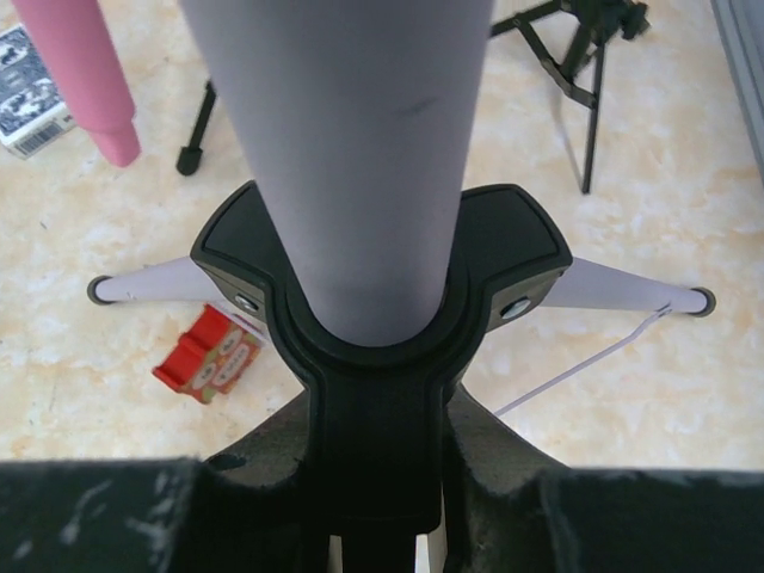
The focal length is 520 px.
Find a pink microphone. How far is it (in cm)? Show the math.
Position in the image: (100, 82)
Edge pixels: (58, 88), (117, 57)
Size in pixels = √((117 - 58)² + (88 - 57)²) = 67 px
Physical size ≈ 3.3 cm
Depth = focal length · physical size / size in pixels = 520 · 3.3 / 67 = 25.6 cm
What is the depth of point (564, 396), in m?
0.332
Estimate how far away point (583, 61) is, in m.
0.364
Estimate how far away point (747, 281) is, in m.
0.355
